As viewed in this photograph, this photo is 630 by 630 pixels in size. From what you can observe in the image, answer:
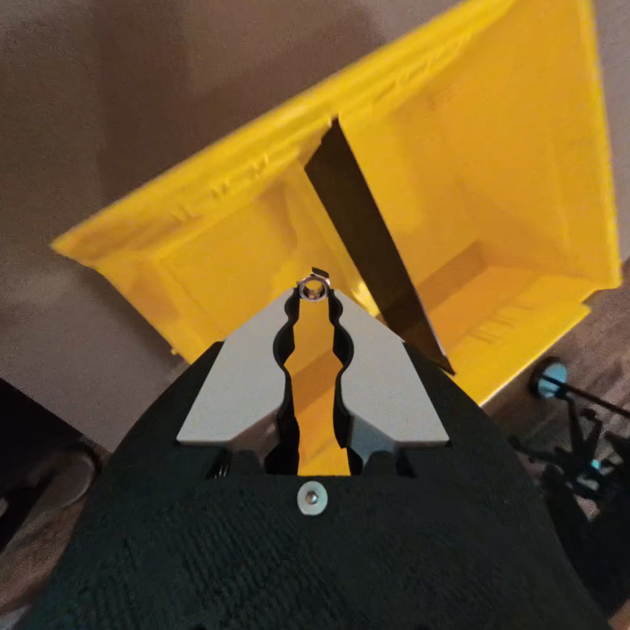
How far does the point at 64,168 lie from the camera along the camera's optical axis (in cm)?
17.0

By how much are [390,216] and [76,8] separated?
0.24 meters

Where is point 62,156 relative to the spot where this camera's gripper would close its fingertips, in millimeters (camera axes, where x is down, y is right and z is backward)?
(-88, -161, -16)

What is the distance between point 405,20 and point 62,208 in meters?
0.29

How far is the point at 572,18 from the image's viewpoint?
0.468ft

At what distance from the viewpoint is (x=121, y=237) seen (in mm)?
119

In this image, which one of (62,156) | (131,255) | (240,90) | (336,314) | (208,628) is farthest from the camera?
(240,90)

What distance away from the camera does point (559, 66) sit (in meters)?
0.16

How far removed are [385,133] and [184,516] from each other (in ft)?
0.89

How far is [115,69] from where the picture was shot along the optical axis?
167 mm

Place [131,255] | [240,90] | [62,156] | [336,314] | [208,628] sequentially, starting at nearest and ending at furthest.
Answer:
[208,628] < [336,314] < [131,255] < [62,156] < [240,90]

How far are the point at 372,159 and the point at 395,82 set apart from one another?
0.239 feet

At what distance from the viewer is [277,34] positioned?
0.19 m

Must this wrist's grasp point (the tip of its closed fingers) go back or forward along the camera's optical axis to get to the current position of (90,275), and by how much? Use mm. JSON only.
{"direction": "forward", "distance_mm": 34}

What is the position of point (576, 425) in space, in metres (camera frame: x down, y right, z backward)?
(0.593, 1.399, -1.415)

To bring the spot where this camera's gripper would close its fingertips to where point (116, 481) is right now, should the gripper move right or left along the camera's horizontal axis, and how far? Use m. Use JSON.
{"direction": "left", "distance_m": 0.042}

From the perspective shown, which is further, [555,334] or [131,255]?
[555,334]

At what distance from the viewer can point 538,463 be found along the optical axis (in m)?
1.50

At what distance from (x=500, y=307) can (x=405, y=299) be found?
0.11 m

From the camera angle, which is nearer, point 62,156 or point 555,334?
point 62,156

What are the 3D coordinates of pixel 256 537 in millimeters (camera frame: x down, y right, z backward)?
(38, -10, -45)

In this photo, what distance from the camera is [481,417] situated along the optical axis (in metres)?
0.07

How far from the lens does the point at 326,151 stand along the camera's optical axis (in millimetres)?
164

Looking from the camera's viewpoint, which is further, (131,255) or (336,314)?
(131,255)

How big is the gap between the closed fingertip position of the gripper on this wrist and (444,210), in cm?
18.7

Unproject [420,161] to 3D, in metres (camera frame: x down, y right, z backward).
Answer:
(-0.139, 0.095, -0.239)

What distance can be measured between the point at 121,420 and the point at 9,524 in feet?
1.62
